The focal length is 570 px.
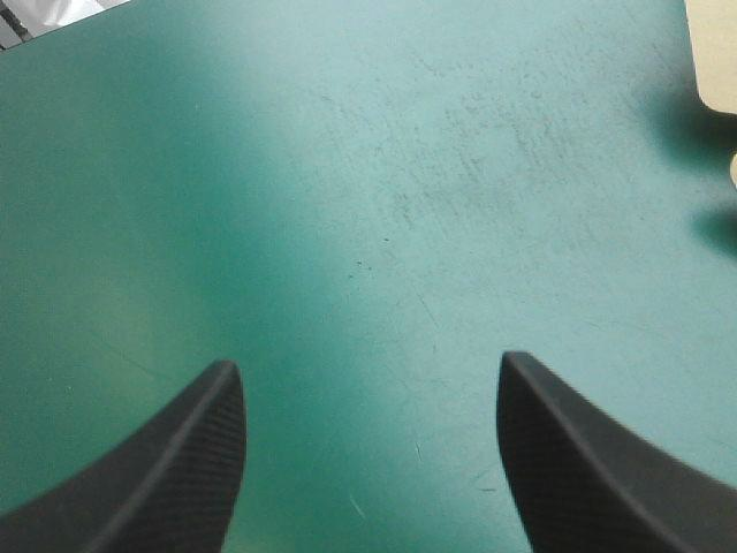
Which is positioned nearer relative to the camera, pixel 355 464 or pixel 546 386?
pixel 546 386

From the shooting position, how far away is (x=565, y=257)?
43.7 cm

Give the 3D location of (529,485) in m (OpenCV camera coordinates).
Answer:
(0.029, 0.042, 0.101)

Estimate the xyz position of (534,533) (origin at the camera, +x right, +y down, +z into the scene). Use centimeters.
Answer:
(3.0, 5.0, 10.0)

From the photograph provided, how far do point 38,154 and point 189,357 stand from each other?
289 mm

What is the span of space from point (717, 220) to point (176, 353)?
0.426 meters

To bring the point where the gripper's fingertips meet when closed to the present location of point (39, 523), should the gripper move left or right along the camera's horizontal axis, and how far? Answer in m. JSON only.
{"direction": "left", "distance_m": 0.039}

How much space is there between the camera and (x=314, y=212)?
49.2 centimetres

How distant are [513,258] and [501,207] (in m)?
0.047

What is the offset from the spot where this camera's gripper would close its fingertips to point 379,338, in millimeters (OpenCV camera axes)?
(10, 37, 310)

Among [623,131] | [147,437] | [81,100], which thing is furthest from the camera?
[81,100]

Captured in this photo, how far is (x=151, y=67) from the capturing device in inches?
23.95

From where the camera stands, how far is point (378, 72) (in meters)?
0.555

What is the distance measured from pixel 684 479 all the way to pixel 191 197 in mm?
496

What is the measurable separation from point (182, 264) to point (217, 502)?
41.0 centimetres

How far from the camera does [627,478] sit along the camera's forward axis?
0.236 ft

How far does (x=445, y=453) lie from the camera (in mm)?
386

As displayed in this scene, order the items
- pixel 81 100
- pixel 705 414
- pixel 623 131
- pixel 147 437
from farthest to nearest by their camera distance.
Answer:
1. pixel 81 100
2. pixel 623 131
3. pixel 705 414
4. pixel 147 437

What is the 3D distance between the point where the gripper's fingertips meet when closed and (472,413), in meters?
0.297

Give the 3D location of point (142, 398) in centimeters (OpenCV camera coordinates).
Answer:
(-16.9, 11.4, 43.8)

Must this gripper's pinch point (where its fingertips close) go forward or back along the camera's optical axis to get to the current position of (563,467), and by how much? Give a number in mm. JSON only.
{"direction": "back", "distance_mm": 35}

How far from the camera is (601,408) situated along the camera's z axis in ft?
1.261

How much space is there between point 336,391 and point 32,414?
0.787 feet

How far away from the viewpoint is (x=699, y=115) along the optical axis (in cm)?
47.7

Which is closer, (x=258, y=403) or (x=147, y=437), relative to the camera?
(x=147, y=437)

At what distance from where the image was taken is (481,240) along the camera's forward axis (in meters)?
0.455

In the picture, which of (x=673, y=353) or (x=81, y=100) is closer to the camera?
(x=673, y=353)
